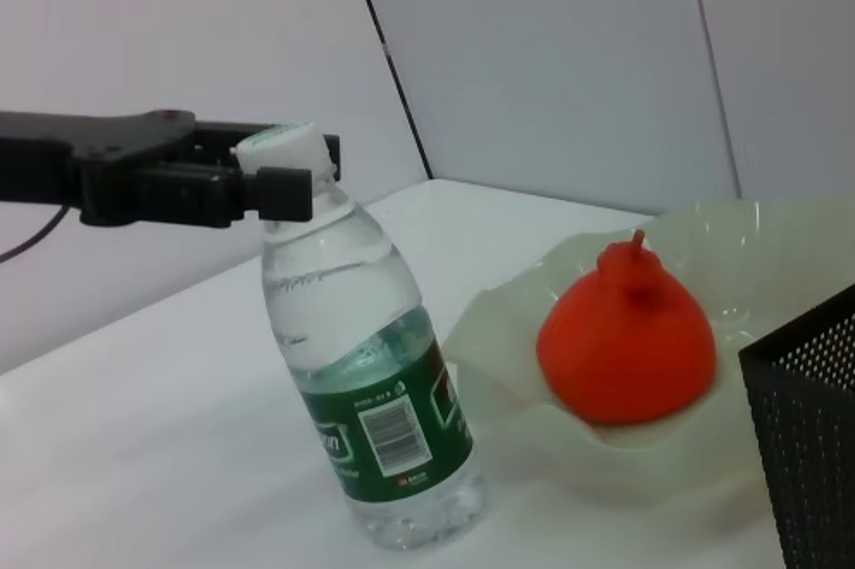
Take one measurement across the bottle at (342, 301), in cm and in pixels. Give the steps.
Actual span ~ 18.0 cm
Opposite edges: (279, 126), (429, 543)
Apparent span = sqrt((429 - 279)**2 + (543 - 126)**2) = 443 px
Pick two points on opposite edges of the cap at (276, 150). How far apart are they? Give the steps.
Actual span ~ 3.3 cm
Opposite edges: (235, 150), (328, 150)
Apparent span = 328 - 235 = 93 px
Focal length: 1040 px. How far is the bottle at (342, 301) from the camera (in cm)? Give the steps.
Depth = focal length * actual span / apparent span = 1040 * 18.0 / 443 = 42.3 cm
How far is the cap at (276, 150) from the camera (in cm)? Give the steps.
Depth = focal length * actual span / apparent span = 1040 * 3.3 / 93 = 36.9 cm
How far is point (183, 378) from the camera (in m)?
0.695
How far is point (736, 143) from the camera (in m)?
0.626
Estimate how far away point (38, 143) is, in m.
0.368
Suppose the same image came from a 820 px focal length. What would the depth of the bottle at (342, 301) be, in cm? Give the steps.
Depth = focal length * actual span / apparent span = 820 * 18.0 / 443 = 33.3 cm
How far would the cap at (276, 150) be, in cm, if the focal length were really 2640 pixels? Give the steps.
Depth = focal length * actual span / apparent span = 2640 * 3.3 / 93 = 93.7 cm
